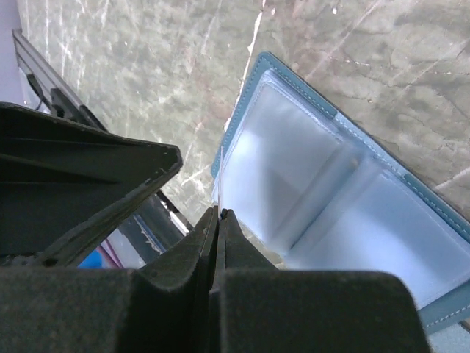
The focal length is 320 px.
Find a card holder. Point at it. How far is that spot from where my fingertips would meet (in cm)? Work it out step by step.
Where the fingertips would meet: at (220, 215), depth ≈ 14.9 cm
Card holder: at (321, 193), depth ≈ 17.1 cm
Ahead = object depth − fingertip depth = 17.1 − 14.9 = 2.2 cm
Right of the fingertips ≈ 5.3 cm
Down from the fingertips ≈ -0.9 cm
Straight-line distance = √(ahead² + right² + down²) = √(2.2² + 5.3² + (-0.9)²) = 5.8 cm
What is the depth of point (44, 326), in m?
0.03
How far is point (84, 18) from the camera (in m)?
0.34
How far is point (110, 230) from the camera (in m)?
0.14
